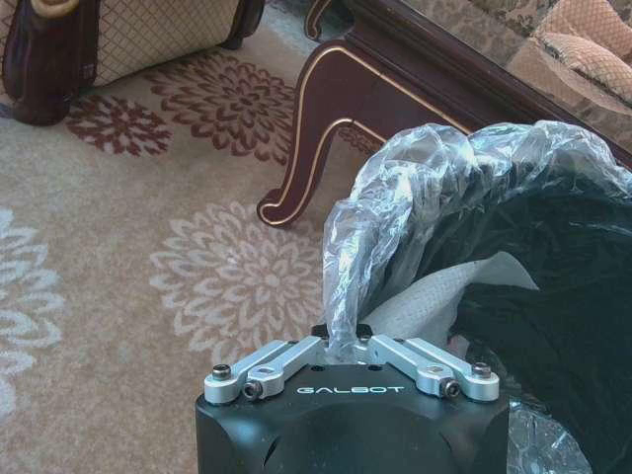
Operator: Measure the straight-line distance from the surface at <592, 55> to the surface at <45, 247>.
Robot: 190.9 cm
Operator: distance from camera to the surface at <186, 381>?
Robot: 58.3 cm
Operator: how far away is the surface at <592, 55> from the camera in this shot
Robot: 151.5 cm
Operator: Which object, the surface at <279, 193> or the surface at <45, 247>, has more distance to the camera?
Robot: the surface at <279, 193>
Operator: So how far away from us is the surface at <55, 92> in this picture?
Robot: 74.0 cm
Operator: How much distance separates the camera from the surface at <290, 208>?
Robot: 84.8 cm
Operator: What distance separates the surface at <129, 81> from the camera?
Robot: 99.5 cm
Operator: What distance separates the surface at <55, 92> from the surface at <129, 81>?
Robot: 28.6 cm
